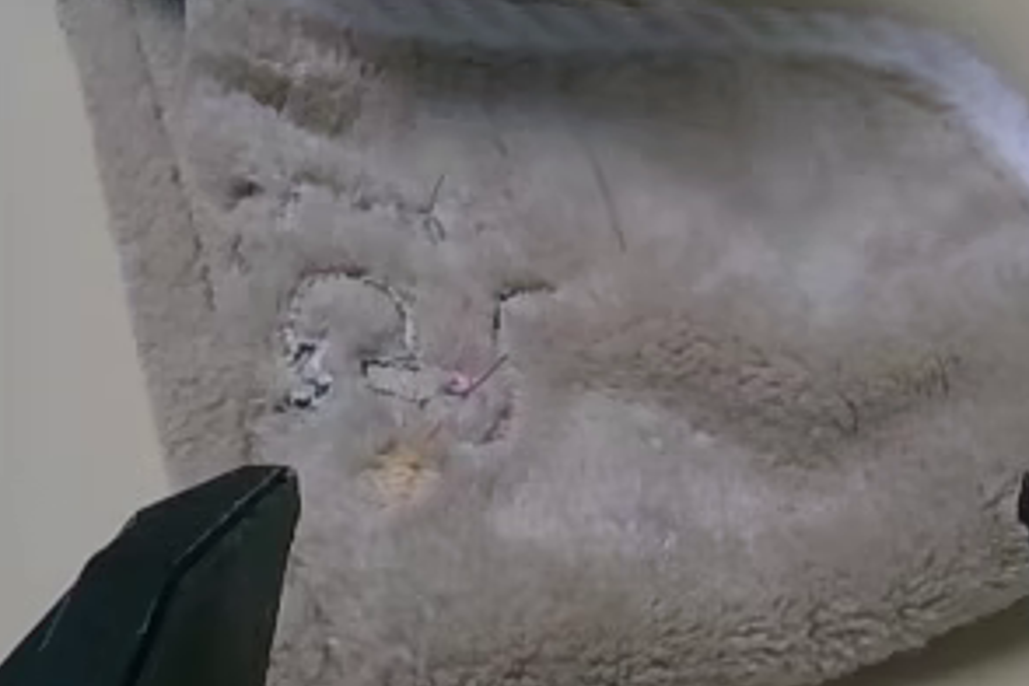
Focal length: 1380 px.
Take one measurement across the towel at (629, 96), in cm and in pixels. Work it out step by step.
Actual size ≈ 14.8 cm
Endpoints: (112, 216), (914, 31)
Apparent size = √((914 - 112)² + (216 - 31)²) = 823 px
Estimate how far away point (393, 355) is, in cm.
19.8
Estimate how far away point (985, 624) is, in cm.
18.5
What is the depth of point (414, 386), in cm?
19.4
